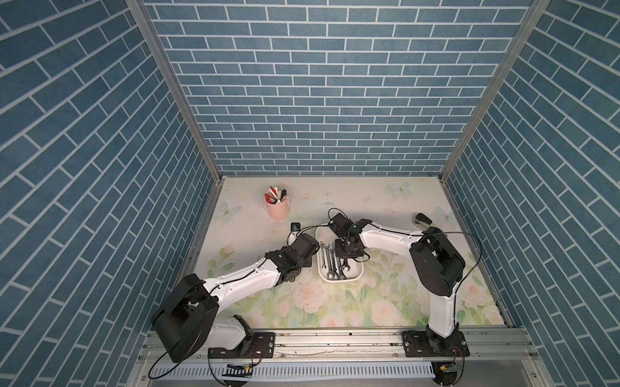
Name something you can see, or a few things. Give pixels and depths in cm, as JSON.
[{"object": "aluminium base rail", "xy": [342, 342], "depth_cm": 76.6}, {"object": "pens in cup", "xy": [276, 194], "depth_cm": 103.2}]
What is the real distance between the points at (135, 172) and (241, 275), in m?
0.50
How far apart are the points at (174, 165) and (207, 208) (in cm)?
30.2
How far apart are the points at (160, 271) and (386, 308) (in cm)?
79.7
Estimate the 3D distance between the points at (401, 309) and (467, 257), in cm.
36.7
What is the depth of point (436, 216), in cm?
108.7
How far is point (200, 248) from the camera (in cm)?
98.5
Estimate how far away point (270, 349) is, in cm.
74.1
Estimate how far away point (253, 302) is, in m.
0.84
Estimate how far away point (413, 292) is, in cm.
86.7
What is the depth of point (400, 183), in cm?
121.3
